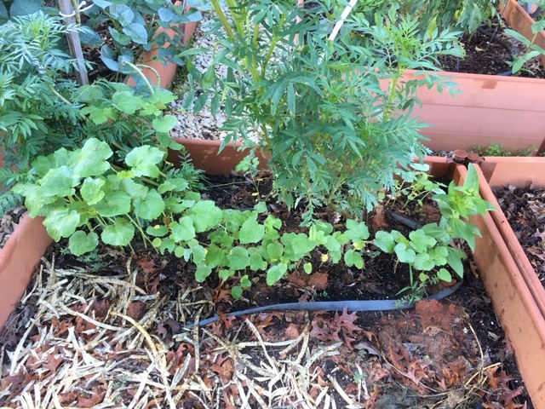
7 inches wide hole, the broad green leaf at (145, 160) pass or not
Yes
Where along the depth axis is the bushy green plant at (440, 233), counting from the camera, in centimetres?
168.5 centimetres
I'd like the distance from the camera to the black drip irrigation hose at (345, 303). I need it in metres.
1.716 metres
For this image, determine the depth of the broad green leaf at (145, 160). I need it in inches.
62.3 inches
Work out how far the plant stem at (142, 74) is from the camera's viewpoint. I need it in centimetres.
176.9 centimetres
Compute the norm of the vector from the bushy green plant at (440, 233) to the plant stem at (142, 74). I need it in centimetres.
93.3 centimetres
